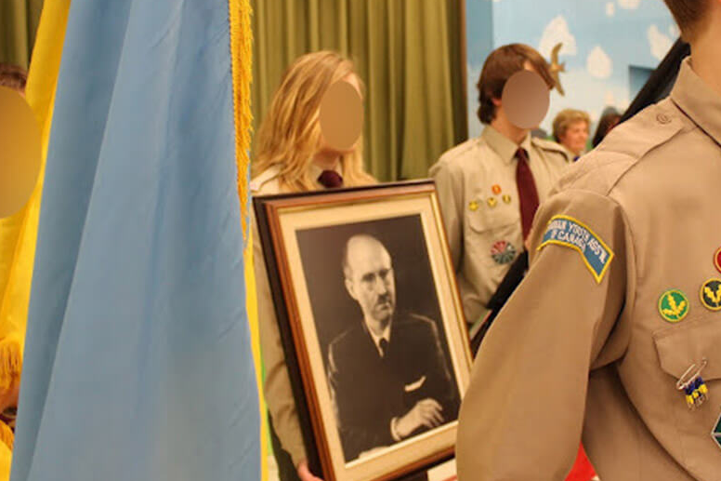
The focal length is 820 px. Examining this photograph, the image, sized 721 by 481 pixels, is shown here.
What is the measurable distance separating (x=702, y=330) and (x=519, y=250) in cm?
199

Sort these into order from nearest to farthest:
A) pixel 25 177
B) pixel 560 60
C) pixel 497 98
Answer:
1. pixel 25 177
2. pixel 497 98
3. pixel 560 60

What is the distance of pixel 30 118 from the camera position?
3.74ft

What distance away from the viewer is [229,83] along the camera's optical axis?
0.97 metres

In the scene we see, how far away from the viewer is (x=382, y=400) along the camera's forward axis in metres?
1.77

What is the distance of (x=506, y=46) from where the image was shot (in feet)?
10.0

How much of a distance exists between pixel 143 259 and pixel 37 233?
21 centimetres

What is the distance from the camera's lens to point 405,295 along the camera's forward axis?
74.2 inches

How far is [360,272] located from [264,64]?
3078 millimetres

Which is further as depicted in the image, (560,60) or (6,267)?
(560,60)

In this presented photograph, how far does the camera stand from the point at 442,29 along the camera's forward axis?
5567 millimetres

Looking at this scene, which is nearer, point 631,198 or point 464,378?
point 631,198

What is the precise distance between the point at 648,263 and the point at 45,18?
85 cm

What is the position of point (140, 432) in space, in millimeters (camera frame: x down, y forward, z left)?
(200, 890, 229)

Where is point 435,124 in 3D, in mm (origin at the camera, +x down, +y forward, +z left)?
(-803, 5585, -518)

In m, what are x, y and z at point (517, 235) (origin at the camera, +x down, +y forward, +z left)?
(-0.02, 2.96, -0.58)

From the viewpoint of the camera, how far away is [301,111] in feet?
7.11

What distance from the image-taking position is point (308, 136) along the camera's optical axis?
2151mm

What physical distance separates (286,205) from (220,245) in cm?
76

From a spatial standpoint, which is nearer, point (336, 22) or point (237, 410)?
point (237, 410)

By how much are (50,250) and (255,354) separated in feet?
0.90

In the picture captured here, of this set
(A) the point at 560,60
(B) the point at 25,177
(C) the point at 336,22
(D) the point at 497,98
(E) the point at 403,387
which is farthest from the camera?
(A) the point at 560,60

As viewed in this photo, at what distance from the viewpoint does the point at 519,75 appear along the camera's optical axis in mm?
2912
